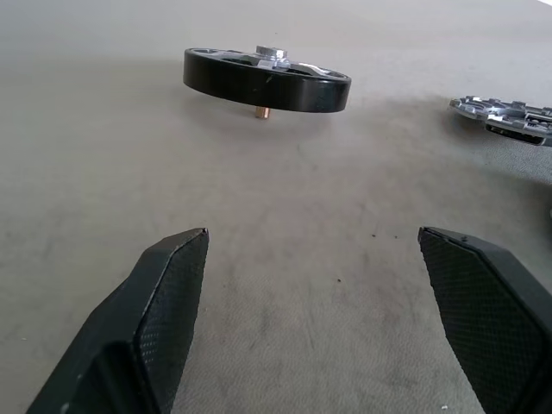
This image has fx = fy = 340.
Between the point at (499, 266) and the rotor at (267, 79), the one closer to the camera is the point at (499, 266).
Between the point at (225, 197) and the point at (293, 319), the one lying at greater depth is the point at (225, 197).
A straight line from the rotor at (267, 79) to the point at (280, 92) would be 0.7 cm long.
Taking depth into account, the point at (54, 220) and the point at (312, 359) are 9.5 cm apart.
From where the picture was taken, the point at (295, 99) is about 14.1 cm away.
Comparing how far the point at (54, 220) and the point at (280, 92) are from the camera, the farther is the point at (280, 92).
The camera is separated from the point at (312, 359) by 9.0 cm.
